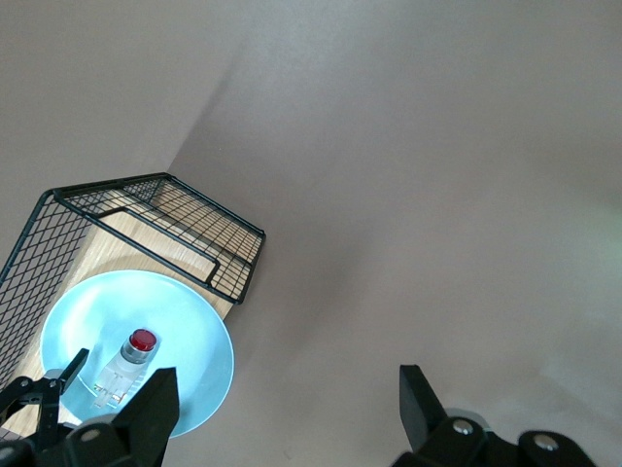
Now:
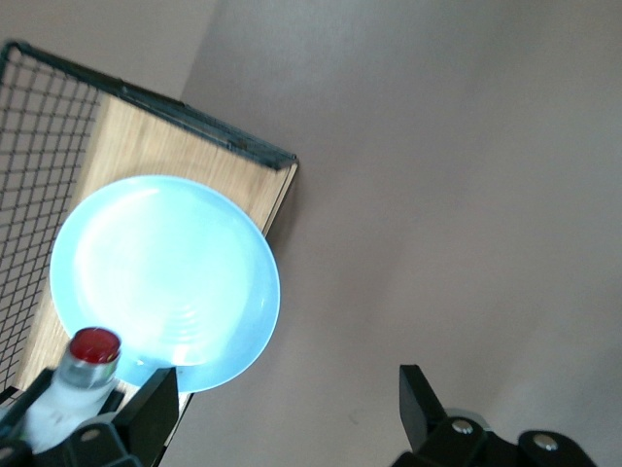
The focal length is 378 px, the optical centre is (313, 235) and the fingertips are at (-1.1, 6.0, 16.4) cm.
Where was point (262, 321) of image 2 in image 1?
[218, 385]
